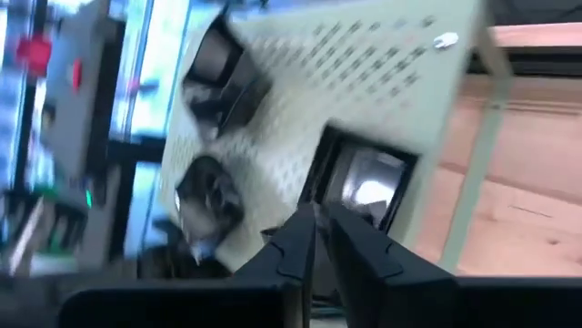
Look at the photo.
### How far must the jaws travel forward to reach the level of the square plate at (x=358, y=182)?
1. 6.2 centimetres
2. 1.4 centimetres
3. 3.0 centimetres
1

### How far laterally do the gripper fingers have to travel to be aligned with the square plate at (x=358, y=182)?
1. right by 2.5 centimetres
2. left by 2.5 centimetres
1

